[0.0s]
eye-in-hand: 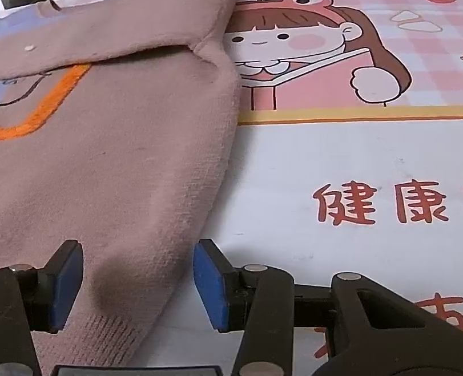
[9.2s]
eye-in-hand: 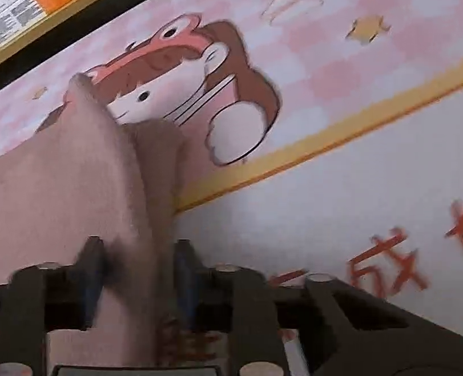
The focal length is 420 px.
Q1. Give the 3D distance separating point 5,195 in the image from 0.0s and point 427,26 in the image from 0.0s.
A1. Straight line: 0.339 metres.

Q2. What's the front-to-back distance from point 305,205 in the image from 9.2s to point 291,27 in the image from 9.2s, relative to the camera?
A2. 0.091 metres.

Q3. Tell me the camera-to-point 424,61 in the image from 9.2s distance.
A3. Close to 0.185 metres.

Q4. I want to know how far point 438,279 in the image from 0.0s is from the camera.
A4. 0.153 metres, roughly.

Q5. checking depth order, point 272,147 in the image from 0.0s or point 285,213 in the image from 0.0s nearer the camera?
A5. Point 285,213 in the image from 0.0s.

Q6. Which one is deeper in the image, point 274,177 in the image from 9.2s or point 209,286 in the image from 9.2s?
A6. It would be point 274,177 in the image from 9.2s.

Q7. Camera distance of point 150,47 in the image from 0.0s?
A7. 0.300 metres, roughly.

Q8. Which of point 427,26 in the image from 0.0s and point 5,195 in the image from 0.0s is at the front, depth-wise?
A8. Looks like point 5,195 in the image from 0.0s.

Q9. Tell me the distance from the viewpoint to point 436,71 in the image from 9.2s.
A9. The depth is 0.177 metres.

